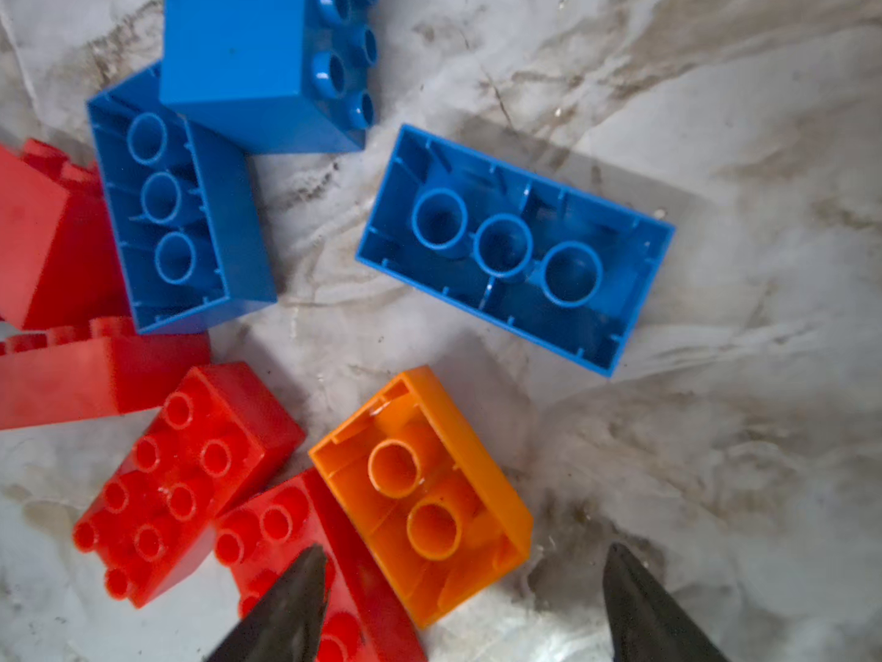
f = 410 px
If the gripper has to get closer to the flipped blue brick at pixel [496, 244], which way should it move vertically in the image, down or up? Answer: up
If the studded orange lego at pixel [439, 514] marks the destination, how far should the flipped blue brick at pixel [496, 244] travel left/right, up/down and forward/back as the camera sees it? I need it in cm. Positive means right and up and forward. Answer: (-1.4, -6.3, 0.5)
